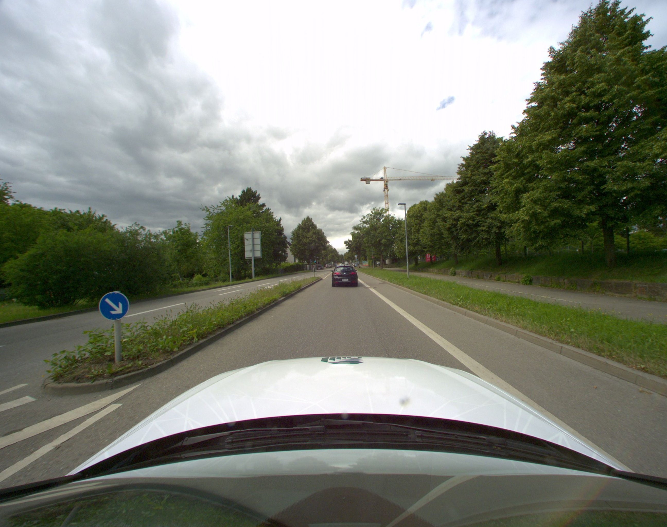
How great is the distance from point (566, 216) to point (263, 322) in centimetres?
1466

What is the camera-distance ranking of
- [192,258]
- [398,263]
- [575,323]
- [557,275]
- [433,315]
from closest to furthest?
[575,323] → [433,315] → [557,275] → [192,258] → [398,263]

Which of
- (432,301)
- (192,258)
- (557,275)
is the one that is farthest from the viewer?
(192,258)

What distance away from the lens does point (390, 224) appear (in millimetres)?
42500

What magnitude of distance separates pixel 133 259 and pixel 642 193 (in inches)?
919

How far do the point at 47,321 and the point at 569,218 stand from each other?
2236cm

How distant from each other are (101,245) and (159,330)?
10262mm

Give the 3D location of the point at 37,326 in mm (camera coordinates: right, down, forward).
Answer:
(-9719, 2046, 8057)

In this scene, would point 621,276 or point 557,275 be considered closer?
point 621,276

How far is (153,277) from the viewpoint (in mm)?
14425

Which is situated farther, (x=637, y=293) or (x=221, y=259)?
(x=221, y=259)

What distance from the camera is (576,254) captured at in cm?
1623

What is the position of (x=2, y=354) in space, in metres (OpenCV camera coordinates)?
(-6.59, 1.80, 4.91)

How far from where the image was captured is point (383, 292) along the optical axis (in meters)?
12.9

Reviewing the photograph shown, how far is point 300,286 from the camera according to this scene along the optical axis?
552 inches

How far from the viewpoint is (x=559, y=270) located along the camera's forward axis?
15197 mm

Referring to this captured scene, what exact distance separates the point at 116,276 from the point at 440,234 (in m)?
27.5

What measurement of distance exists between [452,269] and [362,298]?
2024 centimetres

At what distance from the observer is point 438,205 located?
28.9 metres

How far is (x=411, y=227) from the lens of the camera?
123ft

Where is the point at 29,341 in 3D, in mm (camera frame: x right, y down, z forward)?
(-7264, 1836, 5868)

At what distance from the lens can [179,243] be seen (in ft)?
158

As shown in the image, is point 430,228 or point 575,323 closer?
point 575,323
